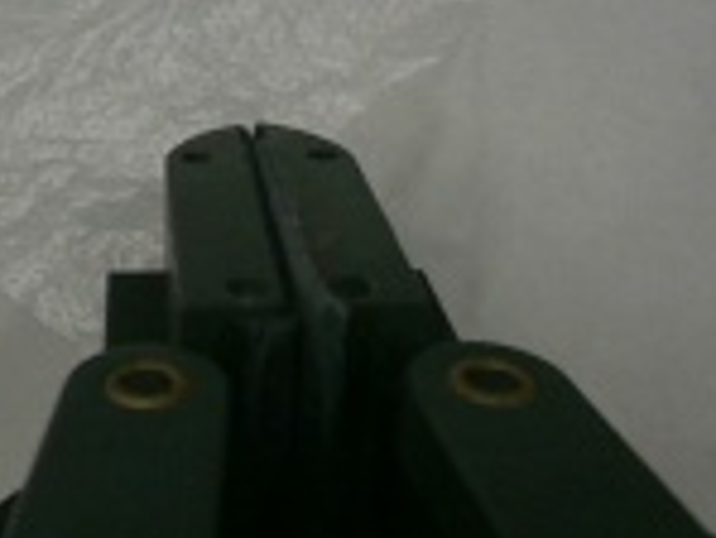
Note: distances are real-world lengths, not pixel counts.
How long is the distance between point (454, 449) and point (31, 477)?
2.6 cm

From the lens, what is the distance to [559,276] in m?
0.115

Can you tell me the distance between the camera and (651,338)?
114 mm

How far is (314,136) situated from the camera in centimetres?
11.6

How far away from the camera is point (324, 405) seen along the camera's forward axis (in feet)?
0.259

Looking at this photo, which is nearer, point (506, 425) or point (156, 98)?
point (506, 425)

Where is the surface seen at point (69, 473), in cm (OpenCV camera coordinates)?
(-1.8, 1.2, 6.3)

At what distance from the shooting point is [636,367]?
113 millimetres

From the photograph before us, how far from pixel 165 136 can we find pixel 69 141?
1.8 cm

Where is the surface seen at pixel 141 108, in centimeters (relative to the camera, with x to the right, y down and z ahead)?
(-2.5, -1.8, 11.6)

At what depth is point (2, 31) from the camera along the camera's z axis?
122mm

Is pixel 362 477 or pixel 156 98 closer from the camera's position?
pixel 362 477

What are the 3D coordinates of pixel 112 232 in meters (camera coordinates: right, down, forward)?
(-0.023, -0.003, 0.098)

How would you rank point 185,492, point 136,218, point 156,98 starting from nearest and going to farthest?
point 185,492 < point 136,218 < point 156,98

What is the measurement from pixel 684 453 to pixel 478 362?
4.2 cm

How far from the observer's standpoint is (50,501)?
6.1cm

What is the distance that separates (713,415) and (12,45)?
0.087m

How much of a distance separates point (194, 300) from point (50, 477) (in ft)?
0.066

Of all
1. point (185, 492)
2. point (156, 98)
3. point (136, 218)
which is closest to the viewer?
point (185, 492)

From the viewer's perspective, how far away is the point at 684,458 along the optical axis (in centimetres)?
11.0

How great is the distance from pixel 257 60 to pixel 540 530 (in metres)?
0.075

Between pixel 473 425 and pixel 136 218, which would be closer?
pixel 473 425

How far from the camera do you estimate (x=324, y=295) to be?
0.079 metres
